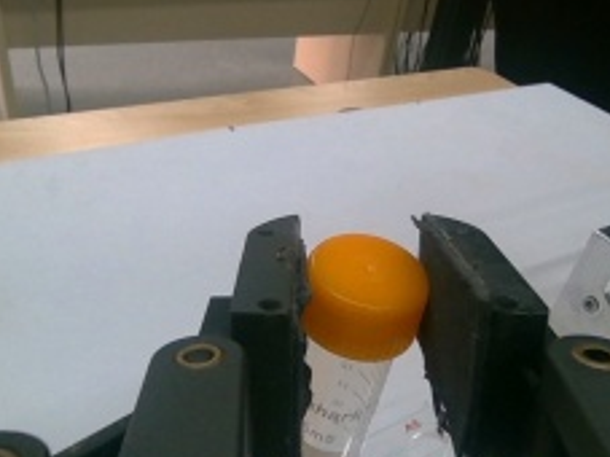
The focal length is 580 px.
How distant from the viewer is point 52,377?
0.838 feet

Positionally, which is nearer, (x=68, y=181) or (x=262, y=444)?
(x=262, y=444)

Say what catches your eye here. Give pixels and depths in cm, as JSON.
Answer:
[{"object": "tube", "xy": [337, 407], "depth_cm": 11.0}]

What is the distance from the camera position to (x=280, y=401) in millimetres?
80

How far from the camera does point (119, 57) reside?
229.1cm

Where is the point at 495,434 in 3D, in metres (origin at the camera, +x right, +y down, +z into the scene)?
(0.027, 0.029, 0.082)

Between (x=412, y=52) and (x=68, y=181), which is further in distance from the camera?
(x=412, y=52)

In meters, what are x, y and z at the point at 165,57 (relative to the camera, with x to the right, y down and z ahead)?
(-0.556, -0.676, 2.338)

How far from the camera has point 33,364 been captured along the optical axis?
260mm

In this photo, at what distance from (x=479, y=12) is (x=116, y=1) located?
36.21 inches

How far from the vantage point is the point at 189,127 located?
0.505 metres

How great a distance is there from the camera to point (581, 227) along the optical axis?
0.423 meters

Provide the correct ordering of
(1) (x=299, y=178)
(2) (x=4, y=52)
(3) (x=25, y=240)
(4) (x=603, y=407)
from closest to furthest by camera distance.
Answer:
(4) (x=603, y=407) < (3) (x=25, y=240) < (1) (x=299, y=178) < (2) (x=4, y=52)

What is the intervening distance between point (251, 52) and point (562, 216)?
2252 mm

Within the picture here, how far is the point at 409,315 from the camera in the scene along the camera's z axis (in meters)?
0.100

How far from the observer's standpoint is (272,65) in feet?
7.912

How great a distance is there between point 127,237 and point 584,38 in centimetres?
127.4

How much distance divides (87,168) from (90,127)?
94 millimetres
